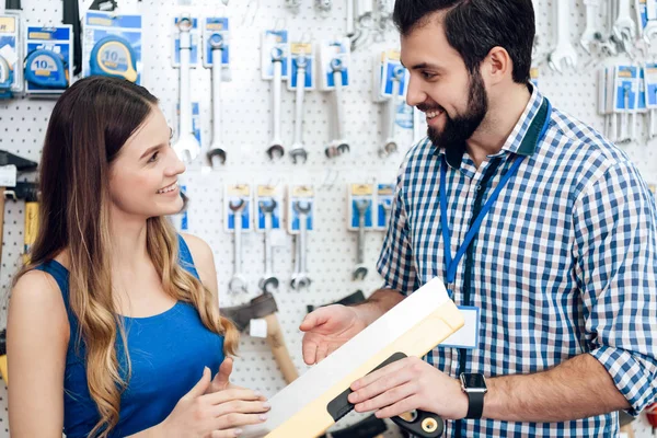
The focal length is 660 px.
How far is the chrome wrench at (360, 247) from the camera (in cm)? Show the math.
Opposite edges: (363, 198), (359, 281)
True span across the line of sight ≈ 33.8 cm
Apparent span = √((363 − 359)² + (281 − 198)²) = 83 px
Distance from the camera = focal length × true span / apparent span = 660 × 33.8 / 83 = 268.8 cm
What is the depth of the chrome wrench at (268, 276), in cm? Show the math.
Opposite edges: (269, 197), (269, 292)
True span across the line of sight ≈ 37.8 cm
Apparent span = 292 − 197 = 95 px
Distance from the camera = focal length × true span / apparent span = 660 × 37.8 / 95 = 262.6 cm
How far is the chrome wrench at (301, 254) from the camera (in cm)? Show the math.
Opposite edges: (301, 200), (300, 289)
True span across the line of sight ≈ 35.8 cm
Apparent span = √((301 − 300)² + (289 − 200)²) = 89 px
Distance from the camera = focal length × true span / apparent span = 660 × 35.8 / 89 = 265.5 cm
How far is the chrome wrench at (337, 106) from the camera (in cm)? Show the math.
Opposite edges: (337, 57), (337, 156)
True span across the line of sight ≈ 39.7 cm
Apparent span = 156 − 57 = 99 px
Distance from the camera = focal length × true span / apparent span = 660 × 39.7 / 99 = 264.7 cm
